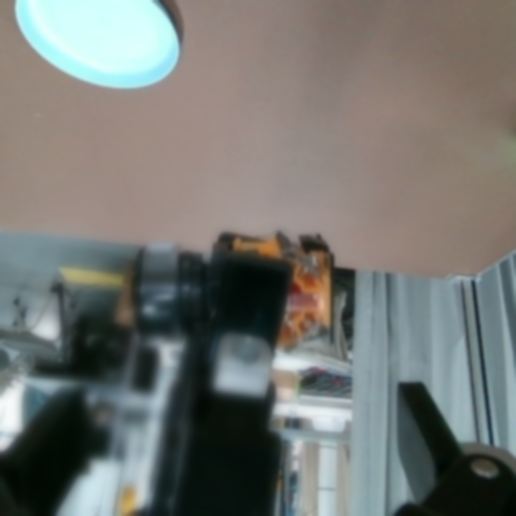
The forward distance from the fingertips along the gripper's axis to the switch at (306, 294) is 0.186m.
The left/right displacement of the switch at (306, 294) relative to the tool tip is 0.032m to the right.
